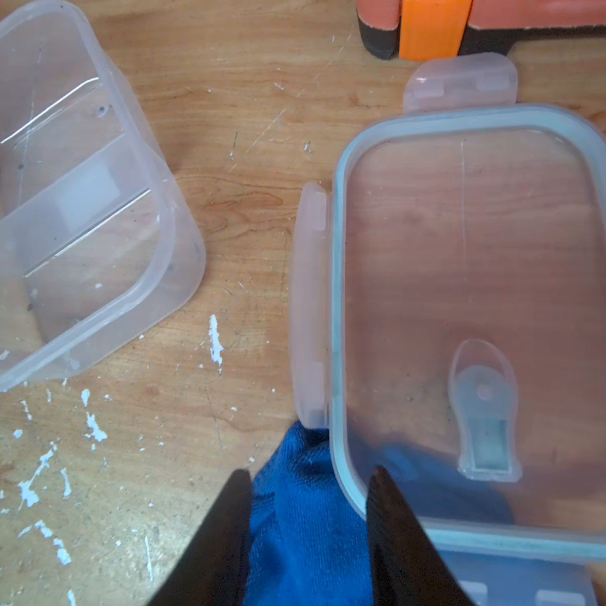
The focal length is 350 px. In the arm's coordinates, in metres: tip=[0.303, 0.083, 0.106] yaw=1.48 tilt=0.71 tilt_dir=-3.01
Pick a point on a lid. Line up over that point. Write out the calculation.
Lid: at (495, 256)
Where the gripper would land: (340, 441)
Gap right in the image ≈ 0.084 m
Gap up in the image ≈ 0.088 m
Image right, in the arm's axes = (cos(yaw), sin(yaw)) = (cos(1.48), sin(1.48)) = (0.091, 0.996)
Image up, in the arm's axes = (-sin(yaw), cos(yaw)) = (-0.996, 0.091)
Move = gap right · image right + gap up · image up = 0.084 · (0.091, 0.996) + 0.088 · (-0.996, 0.091) = (-0.080, 0.092) m
New position = tip + move = (0.303, 0.083) + (-0.080, 0.092) = (0.223, 0.175) m
Distance to move = √((-0.080)² + 0.092²) = 0.122 m
Lined up before moving (within 0.02 m)? 0.122 ≥ 0.02, so no
